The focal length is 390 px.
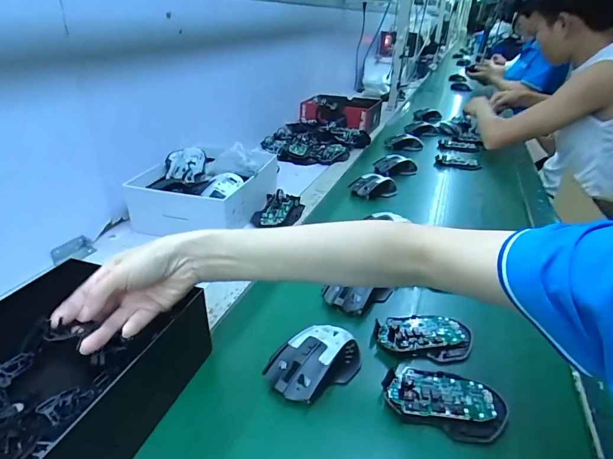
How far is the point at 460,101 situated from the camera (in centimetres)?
220.6

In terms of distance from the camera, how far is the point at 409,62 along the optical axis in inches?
76.61

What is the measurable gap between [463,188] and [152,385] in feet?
2.408

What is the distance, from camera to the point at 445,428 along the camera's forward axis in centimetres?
36.2

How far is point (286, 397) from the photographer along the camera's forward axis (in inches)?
14.70

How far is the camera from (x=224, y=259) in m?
0.352

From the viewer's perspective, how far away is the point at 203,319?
0.415 metres

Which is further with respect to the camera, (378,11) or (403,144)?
(378,11)

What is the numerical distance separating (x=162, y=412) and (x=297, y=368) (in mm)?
147

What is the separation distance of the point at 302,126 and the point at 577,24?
75.4 cm

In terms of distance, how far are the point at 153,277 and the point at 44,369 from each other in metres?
0.178

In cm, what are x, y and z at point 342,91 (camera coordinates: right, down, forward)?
(19.1, -72.3, 202.4)

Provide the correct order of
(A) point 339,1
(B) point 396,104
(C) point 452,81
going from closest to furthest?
(A) point 339,1
(B) point 396,104
(C) point 452,81

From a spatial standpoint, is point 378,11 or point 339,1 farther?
point 378,11

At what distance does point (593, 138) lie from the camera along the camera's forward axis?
955 mm

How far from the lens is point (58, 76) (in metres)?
0.603

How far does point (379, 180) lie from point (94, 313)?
61.6 cm

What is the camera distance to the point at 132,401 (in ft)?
1.241

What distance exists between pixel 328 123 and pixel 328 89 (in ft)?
2.924

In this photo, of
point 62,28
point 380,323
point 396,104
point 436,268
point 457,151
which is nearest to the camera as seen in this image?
point 436,268

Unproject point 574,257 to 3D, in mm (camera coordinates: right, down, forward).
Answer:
(174, 18, 251)

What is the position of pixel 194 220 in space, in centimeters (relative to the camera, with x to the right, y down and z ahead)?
(-18.2, -1.5, 63.1)

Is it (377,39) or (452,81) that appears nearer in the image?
(377,39)
